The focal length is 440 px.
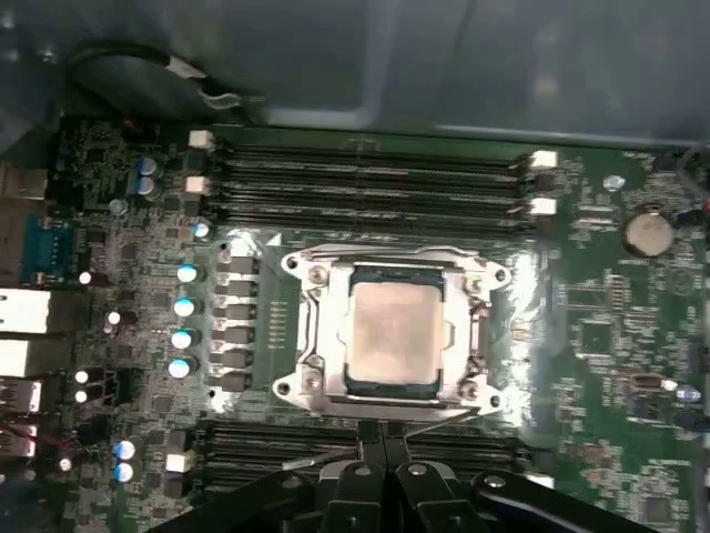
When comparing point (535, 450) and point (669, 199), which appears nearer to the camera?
point (535, 450)

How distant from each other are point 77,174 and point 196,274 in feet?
0.250

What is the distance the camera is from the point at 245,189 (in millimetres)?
199

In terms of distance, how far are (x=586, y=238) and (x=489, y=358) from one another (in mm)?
71

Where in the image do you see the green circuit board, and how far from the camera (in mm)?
(621, 322), 199 mm

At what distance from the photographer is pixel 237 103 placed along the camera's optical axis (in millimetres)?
188

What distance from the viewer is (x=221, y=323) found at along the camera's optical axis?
19.7 cm

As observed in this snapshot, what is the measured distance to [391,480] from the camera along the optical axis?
11.5cm

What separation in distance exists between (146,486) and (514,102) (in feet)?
0.735

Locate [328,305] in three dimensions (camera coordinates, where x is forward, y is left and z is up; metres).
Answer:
(0.193, 0.010, -0.015)

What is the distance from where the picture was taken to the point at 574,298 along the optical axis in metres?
0.199

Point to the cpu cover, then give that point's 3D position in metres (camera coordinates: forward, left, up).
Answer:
(323, 322), at (0.192, 0.013, -0.022)

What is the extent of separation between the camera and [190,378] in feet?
0.642

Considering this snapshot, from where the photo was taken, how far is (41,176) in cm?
17.6

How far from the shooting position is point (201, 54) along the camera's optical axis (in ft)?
0.512

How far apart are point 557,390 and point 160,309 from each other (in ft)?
0.597

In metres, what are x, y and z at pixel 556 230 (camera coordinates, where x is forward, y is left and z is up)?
(0.202, -0.094, 0.019)
